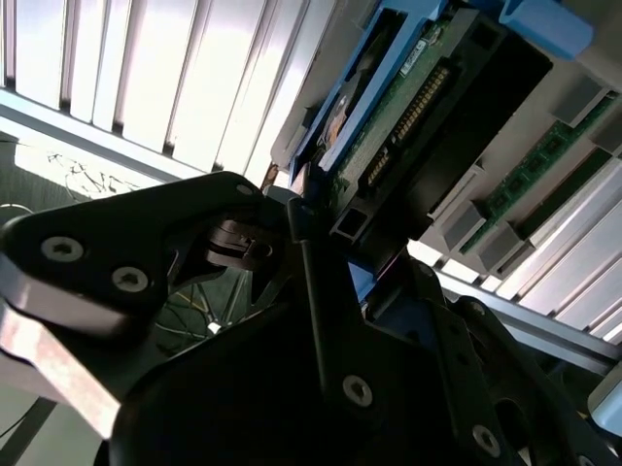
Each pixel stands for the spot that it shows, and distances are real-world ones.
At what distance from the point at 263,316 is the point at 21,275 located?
0.04 metres

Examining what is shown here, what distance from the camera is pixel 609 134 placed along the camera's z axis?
0.797ft

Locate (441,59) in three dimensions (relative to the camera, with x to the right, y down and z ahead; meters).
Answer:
(0.032, -0.042, 0.092)

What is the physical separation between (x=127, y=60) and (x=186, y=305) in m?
1.37

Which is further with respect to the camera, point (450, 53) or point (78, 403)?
point (450, 53)

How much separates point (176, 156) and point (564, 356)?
400 mm

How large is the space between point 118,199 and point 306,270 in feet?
0.15

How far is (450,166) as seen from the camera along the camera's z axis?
0.331ft

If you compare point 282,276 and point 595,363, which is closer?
point 282,276

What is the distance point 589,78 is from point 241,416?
0.907ft

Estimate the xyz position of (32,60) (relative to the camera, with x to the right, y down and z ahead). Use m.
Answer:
(-0.193, -0.119, 0.265)

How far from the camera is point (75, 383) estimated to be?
6.4 cm

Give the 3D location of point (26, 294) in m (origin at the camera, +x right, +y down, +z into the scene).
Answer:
(-0.046, 0.010, 0.062)

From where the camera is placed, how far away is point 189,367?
0.06m

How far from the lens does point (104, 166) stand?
0.30m

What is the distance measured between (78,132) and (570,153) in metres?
0.36

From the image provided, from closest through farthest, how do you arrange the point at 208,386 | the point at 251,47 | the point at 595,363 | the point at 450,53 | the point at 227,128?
the point at 208,386 → the point at 450,53 → the point at 251,47 → the point at 227,128 → the point at 595,363

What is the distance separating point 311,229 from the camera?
0.11m

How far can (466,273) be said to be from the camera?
0.33 meters

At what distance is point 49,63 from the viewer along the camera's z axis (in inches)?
10.46

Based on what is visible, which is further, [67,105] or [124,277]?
[67,105]

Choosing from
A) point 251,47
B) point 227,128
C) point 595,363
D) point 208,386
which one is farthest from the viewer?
point 595,363

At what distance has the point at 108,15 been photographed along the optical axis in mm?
247
